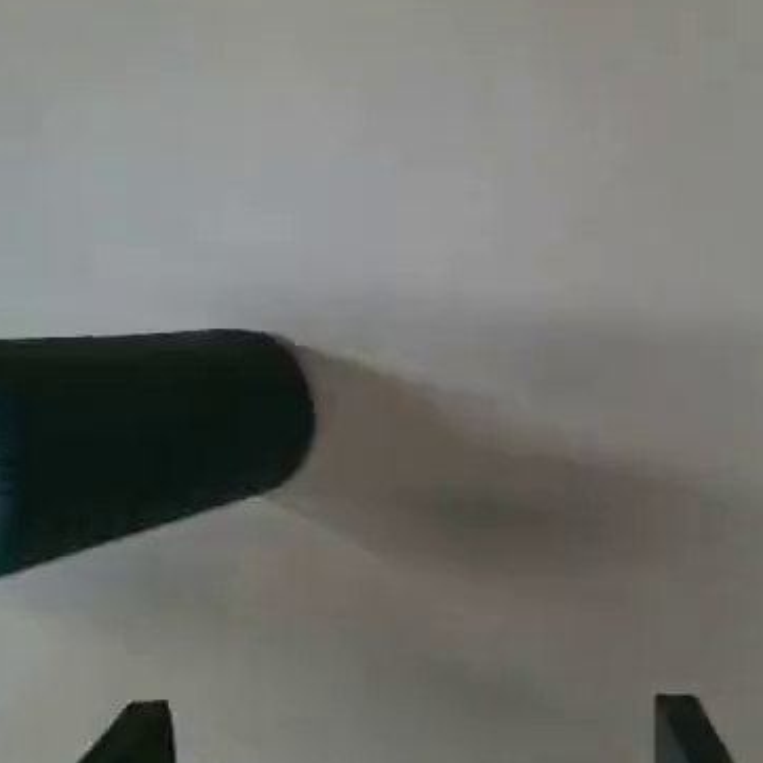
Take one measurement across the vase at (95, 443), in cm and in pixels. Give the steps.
Real size ≈ 9.1 cm
Edge pixels: (74, 338), (115, 540)
Size in the image = √((115 − 74)² + (540 − 338)²) = 206 px
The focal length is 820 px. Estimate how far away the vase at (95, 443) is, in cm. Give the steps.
Depth = focal length × real size ÷ size in the image = 820 × 9.1 ÷ 206 = 36.2 cm
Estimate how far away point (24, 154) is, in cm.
53.6
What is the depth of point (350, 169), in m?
0.440
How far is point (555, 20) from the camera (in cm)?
38.7
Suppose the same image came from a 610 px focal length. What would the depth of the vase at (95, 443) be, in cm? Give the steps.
Depth = focal length × real size ÷ size in the image = 610 × 9.1 ÷ 206 = 26.9 cm
